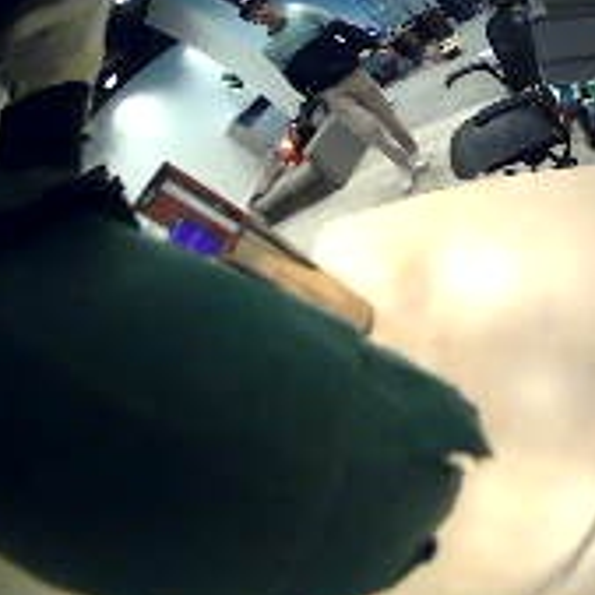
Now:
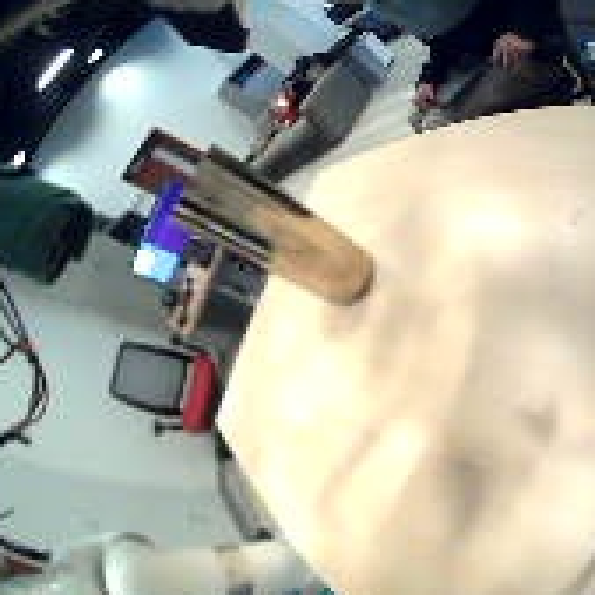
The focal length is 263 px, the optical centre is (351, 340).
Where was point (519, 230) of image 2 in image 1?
[492, 286]
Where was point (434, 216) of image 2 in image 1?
[426, 273]
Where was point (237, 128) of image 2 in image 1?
[244, 166]
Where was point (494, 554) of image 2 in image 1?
[479, 543]
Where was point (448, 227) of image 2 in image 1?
[437, 283]
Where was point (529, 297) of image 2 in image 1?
[499, 340]
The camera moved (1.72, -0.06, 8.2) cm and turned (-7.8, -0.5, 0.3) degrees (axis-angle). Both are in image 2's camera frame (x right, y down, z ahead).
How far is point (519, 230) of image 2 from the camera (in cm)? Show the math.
In image 1: (492, 286)
Lens distortion: too large to triangulate
Estimated depth ~ 26.3 cm
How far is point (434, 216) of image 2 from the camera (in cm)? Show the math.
In image 1: (426, 273)
Lens distortion: too large to triangulate
Estimated depth ~ 35.6 cm
